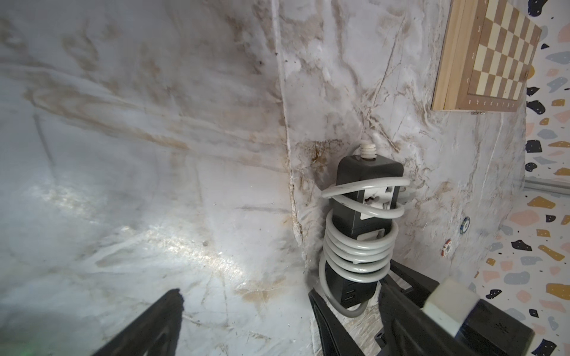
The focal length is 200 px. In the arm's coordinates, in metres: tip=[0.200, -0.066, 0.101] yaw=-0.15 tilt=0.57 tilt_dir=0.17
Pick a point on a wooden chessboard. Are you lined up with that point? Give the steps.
Wooden chessboard: pixel (491, 36)
Spot straight below the gripper: (225, 218)
Gap right in the image ≈ 0.349 m
Gap up in the image ≈ 0.170 m
Image right, in the arm's axes = (cos(yaw), sin(yaw)) = (cos(-0.15), sin(-0.15)) = (0.989, -0.149)
Image up, in the arm's axes = (-sin(yaw), cos(yaw)) = (0.149, 0.989)
Move = gap right * image right + gap up * image up = 0.349 * (0.989, -0.149) + 0.170 * (0.149, 0.989) = (0.370, 0.116) m
New position = tip + move = (0.200, -0.066) + (0.370, 0.116) = (0.570, 0.050) m
Length of the move = sqrt(0.370^2 + 0.116^2) = 0.388 m
Lined up (within 0.02 m)? 0.388 >= 0.02, so no
